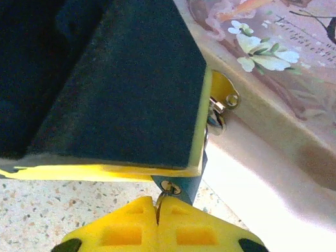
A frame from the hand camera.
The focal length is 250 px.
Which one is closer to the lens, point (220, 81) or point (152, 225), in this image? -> Point (152, 225)
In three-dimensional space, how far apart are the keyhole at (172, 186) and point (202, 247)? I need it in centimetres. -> 3.6 centimetres
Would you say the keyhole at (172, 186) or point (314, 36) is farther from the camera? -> Point (314, 36)
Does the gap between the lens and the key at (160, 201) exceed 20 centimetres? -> No
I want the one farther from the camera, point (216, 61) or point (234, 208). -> Point (234, 208)
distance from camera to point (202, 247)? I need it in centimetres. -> 6.2 centimetres
